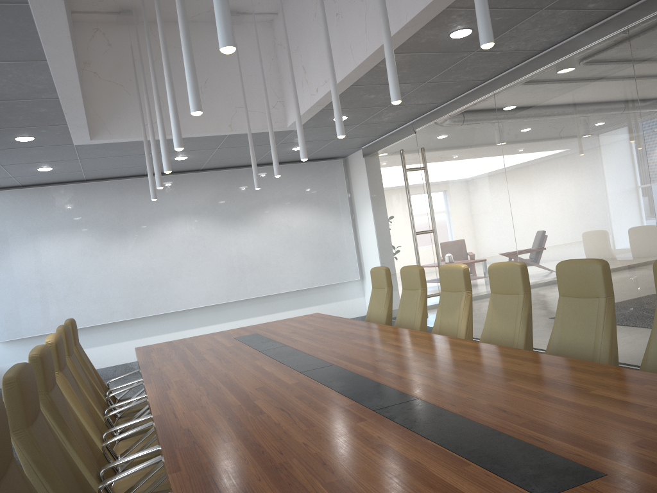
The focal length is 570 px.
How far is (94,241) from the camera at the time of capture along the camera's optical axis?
9.88 m

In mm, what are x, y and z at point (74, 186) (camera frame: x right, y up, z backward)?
(-4387, 1034, -9811)

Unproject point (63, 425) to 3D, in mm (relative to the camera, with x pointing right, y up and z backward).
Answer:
(-1522, -1025, -3264)

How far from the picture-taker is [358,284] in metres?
11.8

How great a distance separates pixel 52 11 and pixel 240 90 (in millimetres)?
4304

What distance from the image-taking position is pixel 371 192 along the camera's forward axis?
1081cm

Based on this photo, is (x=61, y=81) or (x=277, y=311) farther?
(x=277, y=311)

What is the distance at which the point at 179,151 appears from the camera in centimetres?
870

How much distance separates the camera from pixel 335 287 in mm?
11625

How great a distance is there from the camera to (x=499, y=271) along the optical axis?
468 centimetres

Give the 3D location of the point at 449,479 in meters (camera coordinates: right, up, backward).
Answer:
(0.42, -0.80, -1.96)

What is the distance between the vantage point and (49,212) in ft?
31.7

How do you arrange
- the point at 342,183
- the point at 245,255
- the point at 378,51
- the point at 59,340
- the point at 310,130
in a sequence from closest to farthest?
1. the point at 59,340
2. the point at 378,51
3. the point at 310,130
4. the point at 245,255
5. the point at 342,183

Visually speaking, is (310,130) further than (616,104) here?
Yes

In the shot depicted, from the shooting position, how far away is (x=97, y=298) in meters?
9.85

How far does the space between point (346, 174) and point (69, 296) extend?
18.9 ft

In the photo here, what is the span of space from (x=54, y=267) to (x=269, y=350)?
613cm

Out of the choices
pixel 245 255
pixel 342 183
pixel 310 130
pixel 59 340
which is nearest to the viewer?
pixel 59 340

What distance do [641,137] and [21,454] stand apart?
545 cm

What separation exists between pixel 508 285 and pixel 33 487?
3.60m

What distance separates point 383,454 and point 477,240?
19.6 feet

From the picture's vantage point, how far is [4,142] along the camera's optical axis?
6690 millimetres

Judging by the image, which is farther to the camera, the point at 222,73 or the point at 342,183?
the point at 342,183
